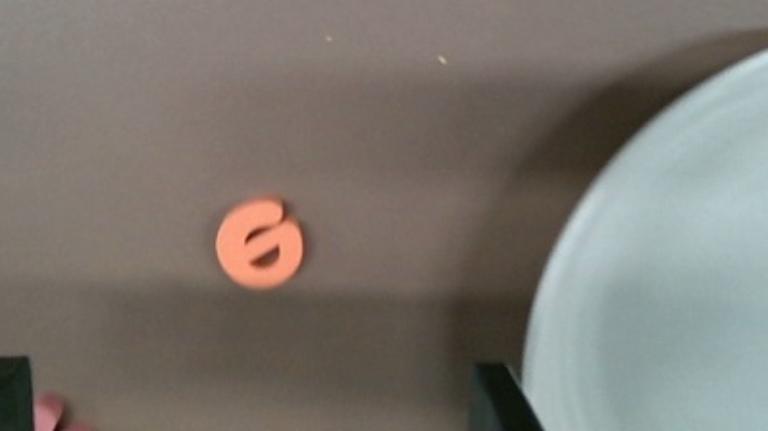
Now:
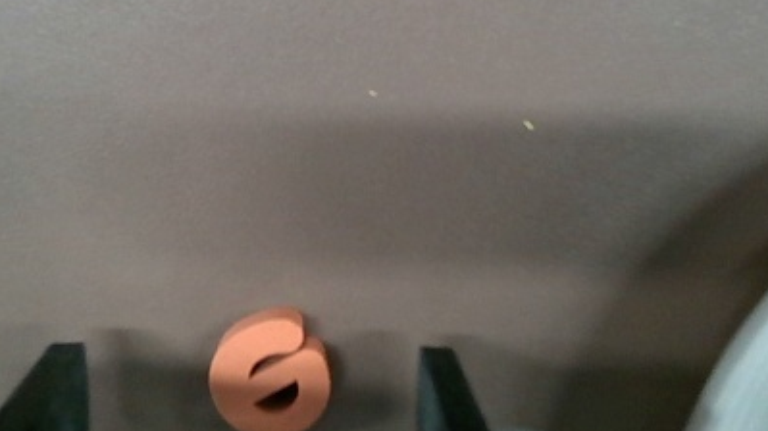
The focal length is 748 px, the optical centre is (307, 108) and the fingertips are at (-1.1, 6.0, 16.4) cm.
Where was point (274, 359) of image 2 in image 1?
[262, 230]
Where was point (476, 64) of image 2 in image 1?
[404, 15]
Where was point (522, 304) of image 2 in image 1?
[433, 203]
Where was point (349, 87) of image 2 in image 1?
[311, 34]
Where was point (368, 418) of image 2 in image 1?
[331, 272]
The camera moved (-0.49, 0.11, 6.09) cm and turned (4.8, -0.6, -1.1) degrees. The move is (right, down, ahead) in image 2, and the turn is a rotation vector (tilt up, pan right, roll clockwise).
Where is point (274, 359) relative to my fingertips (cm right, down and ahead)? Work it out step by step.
In image 1: (262, 230)
Lens distortion: small
Without the rotation = (262, 230) rotated by (-4.8, 0.6, 1.1) degrees = (266, 294)
Shift in y = 294 − 359 = -65 px
Pixels from centre = 294 − 108 = 186 px
Depth = (focal length × move down − pixels from centre × move ahead) / shift = (748 × 0.11 − 186 × 6.09) / (-65) = (82.28 − 1132.74) / (-65) = -1050.46 / (-65) = 16.2 cm
Right of the camera = (x − centre x) × depth / focal length = (274 − 307) × 16.2 / 748 = -0.7 cm
Down from the camera = (y − centre y) × depth / focal length = (359 − 108) × 16.2 / 748 = 5.4 cm
From the fingertips = (right, down, depth) − fingertips = (-0.7, 5.4, 16.2) − (-1.1, 6.0, 16.4) = (0.4, -0.6, -0.2) cm
If I closed now, would that point be between the fingertips? yes
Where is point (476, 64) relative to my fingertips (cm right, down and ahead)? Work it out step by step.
In image 1: (404, 15)
Lens distortion: small
Without the rotation = (404, 15) rotated by (-4.8, 0.6, 1.1) degrees = (412, 80)
Shift in x = 412 − 476 = -64 px
Pixels from centre = 412 − 307 = 105 px
Depth = (focal length × move right − pixels from centre × move ahead) / shift = (748 × (-0.49) − 105 × 6.09) / (-64) = (-366.52 − 639.45) / (-64) = -1005.97 / (-64) = 15.7 cm
Right of the camera = (x − centre x) × depth / focal length = (476 − 307) × 15.7 / 748 = 3.5 cm
Down from the camera = (y − centre y) × depth / focal length = (64 − 108) × 15.7 / 748 = -0.9 cm
From the fingertips = (right, down, depth) − fingertips = (3.5, -0.9, 15.7) − (-1.1, 6.0, 16.4) = (4.6, -6.9, -0.7) cm
If I closed now, would that point be between the fingertips? no
